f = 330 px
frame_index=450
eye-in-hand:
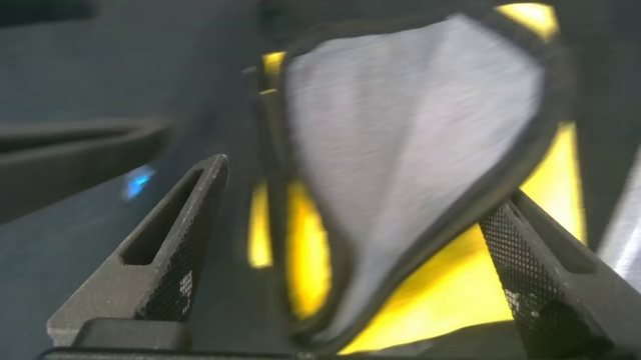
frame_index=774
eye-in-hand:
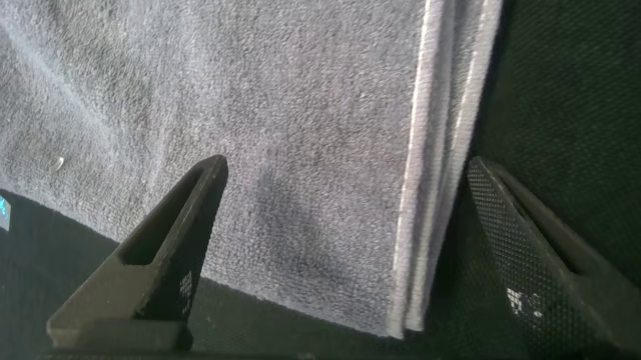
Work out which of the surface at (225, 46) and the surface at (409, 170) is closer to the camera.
The surface at (409, 170)
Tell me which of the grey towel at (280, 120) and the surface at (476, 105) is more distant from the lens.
The grey towel at (280, 120)
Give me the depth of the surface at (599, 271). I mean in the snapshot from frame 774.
77 millimetres
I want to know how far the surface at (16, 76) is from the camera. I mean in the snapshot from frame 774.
229 millimetres
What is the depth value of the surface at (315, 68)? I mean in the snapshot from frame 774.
137 millimetres
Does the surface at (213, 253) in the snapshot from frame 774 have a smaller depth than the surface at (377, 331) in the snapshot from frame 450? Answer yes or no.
No
